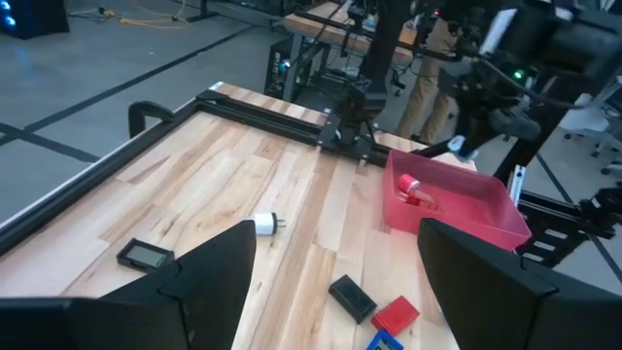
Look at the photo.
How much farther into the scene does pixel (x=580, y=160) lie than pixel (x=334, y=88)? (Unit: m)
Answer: 0.52
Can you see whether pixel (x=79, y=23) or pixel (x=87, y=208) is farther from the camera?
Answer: pixel (x=79, y=23)
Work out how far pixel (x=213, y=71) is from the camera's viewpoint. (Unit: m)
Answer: 3.30
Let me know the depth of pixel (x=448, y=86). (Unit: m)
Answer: 0.44
